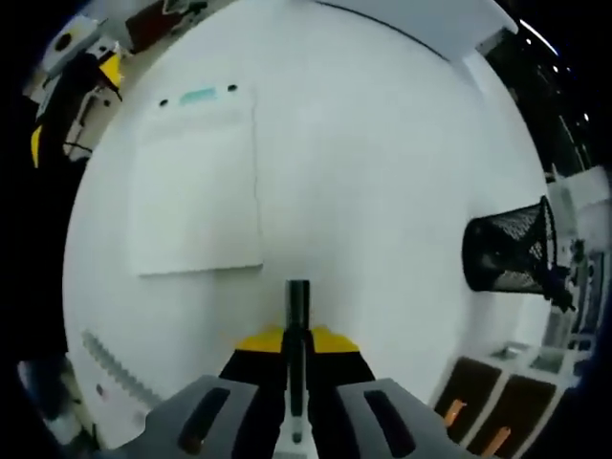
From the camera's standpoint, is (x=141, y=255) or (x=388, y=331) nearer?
(x=141, y=255)

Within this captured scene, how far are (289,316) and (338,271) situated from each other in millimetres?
43

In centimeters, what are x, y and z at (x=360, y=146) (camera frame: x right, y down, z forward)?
(4.8, -7.1, 14.5)

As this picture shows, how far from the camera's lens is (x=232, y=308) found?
0.385ft

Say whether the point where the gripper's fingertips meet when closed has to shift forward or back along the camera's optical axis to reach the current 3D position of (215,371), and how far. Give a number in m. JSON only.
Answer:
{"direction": "back", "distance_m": 0.018}

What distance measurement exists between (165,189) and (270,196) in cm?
6.9

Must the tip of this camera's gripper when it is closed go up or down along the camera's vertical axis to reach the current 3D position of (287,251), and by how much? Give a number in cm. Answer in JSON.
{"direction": "up", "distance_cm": 4.6}

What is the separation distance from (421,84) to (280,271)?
29.0 cm

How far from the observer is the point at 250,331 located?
11.7cm

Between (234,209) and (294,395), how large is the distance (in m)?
0.132

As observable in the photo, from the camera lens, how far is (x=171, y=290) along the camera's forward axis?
11.2 cm

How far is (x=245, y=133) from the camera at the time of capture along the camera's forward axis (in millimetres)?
117

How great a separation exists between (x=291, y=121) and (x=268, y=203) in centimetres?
6.9

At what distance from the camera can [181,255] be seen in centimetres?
10.2

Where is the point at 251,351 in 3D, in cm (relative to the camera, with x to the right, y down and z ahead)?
(-2.1, 5.1, 7.8)

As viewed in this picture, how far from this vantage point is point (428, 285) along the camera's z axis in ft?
0.459

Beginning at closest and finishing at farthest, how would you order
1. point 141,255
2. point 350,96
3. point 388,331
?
point 141,255 → point 388,331 → point 350,96

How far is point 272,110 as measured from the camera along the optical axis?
138 millimetres

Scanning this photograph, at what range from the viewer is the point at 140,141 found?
0.389ft

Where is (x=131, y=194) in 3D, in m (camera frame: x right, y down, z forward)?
(-0.130, -0.032, 0.114)

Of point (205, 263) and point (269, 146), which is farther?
point (269, 146)

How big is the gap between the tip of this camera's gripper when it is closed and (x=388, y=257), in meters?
0.067

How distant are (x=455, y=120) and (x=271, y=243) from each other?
0.286 metres

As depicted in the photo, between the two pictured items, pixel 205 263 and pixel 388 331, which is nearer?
pixel 205 263

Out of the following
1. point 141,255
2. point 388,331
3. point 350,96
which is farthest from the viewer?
point 350,96

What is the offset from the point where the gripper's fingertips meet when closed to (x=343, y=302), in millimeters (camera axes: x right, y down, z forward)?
(18, -11, 0)

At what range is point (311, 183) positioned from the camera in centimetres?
13.5
